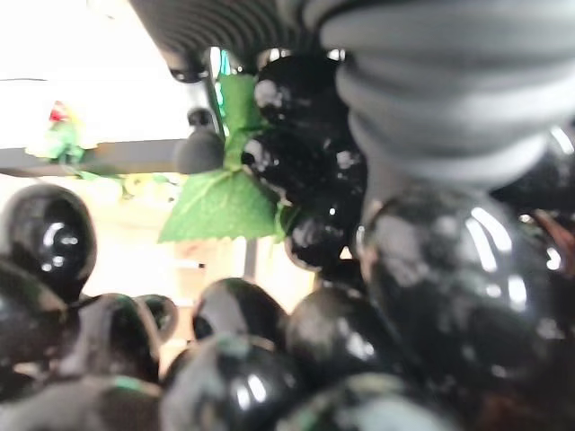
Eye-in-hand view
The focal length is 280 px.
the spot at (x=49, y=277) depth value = 6.5 cm
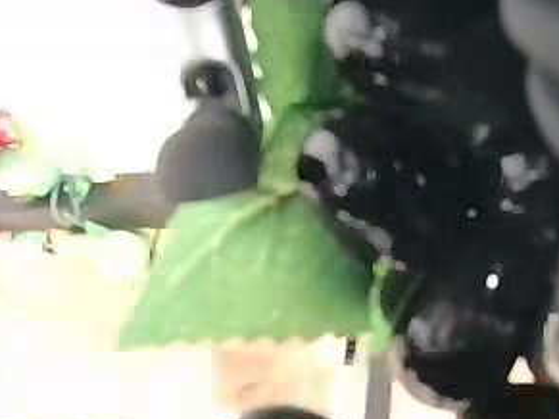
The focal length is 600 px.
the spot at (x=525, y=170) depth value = 7.5 cm
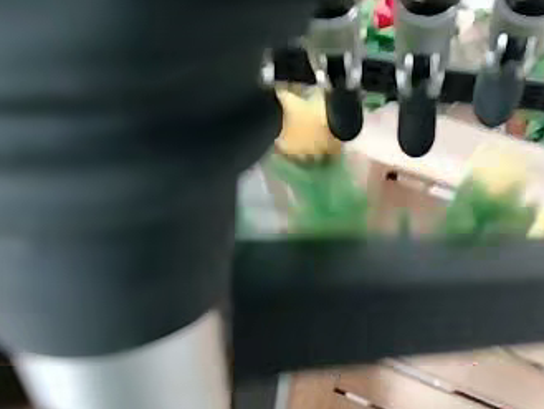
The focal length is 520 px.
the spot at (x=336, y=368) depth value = 14.1 cm
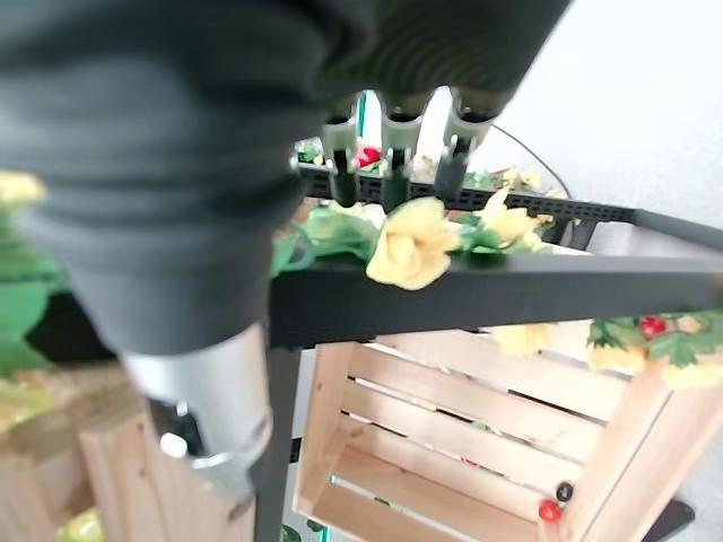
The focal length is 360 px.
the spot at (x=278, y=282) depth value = 11.3 cm
